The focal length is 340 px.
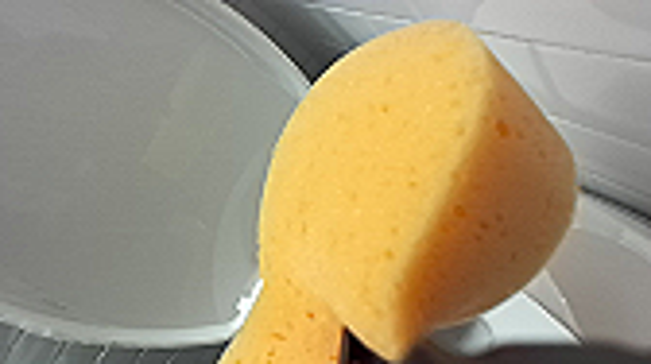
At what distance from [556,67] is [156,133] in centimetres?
34.7

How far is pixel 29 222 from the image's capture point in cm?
32.6

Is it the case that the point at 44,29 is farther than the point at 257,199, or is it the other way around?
the point at 257,199

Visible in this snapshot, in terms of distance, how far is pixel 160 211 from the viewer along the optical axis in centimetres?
37.5

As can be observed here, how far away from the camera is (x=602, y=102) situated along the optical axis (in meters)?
0.188

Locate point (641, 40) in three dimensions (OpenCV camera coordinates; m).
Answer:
(0.135, -0.060, 0.140)

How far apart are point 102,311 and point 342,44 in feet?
1.364

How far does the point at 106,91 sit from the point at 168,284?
0.217 meters

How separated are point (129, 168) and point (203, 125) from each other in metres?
0.088

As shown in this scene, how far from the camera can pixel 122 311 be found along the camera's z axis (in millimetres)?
369

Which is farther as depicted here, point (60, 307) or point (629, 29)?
point (60, 307)

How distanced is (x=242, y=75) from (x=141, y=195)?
0.169 metres

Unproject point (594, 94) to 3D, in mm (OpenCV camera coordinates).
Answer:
(155, -50, 187)

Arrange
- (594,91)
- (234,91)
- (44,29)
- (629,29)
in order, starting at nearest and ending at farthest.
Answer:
(629,29) < (594,91) < (44,29) < (234,91)

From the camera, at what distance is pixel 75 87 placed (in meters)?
0.308

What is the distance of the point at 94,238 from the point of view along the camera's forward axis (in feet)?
1.157

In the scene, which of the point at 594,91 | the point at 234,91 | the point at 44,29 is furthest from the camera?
the point at 234,91

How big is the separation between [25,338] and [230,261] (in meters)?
0.512

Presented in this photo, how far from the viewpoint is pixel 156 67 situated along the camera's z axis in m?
0.338

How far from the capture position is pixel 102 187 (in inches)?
13.71

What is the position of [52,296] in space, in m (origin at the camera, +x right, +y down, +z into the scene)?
(-0.265, 0.112, 0.338)

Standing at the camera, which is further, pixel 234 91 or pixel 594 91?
pixel 234 91

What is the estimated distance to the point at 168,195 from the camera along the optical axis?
37.6 cm
